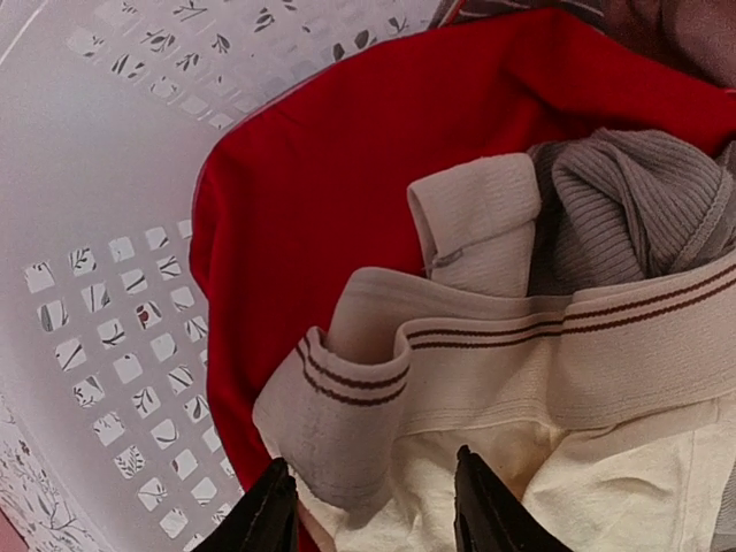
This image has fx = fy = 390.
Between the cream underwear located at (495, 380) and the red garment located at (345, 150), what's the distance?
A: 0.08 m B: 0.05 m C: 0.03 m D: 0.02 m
A
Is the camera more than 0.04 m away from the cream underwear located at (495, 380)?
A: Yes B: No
A
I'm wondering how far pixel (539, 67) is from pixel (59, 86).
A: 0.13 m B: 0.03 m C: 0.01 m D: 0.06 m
A
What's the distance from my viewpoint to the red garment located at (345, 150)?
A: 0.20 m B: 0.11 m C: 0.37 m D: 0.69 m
B
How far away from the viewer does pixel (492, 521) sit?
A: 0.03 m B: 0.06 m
B
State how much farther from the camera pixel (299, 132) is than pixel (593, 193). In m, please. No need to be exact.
0.02 m
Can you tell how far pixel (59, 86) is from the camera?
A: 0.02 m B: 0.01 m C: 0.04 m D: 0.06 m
D
